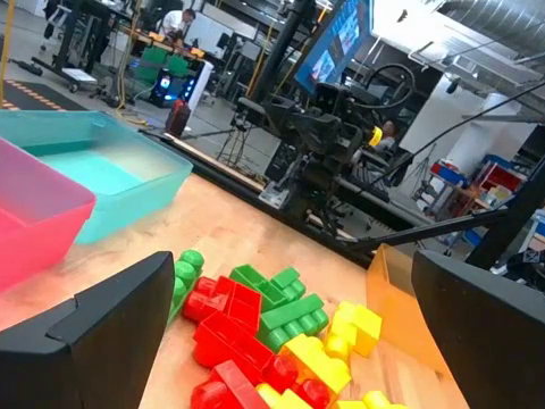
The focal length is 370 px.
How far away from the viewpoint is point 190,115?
4.017 m

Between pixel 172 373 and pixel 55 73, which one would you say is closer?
pixel 172 373

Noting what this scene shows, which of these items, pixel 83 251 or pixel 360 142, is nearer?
pixel 83 251

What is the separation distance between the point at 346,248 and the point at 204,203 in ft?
1.010

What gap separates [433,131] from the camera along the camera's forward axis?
4930 mm

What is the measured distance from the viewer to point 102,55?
13.885 ft

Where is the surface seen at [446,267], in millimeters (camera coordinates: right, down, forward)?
(42, 15, 91)

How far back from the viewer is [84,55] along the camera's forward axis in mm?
4025

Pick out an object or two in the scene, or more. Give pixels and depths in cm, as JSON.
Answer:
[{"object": "blocks", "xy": [253, 324], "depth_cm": 34.3}]

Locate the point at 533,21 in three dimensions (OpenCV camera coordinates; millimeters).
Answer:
(2534, -1787, 3688)

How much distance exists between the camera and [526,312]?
67 mm

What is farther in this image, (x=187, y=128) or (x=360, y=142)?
(x=187, y=128)

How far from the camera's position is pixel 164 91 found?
4.532 metres

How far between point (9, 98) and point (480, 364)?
12.282ft

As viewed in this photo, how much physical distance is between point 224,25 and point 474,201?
3.934 metres

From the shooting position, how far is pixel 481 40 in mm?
4571

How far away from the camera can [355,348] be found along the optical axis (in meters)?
0.457

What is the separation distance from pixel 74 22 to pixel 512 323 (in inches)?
186.10
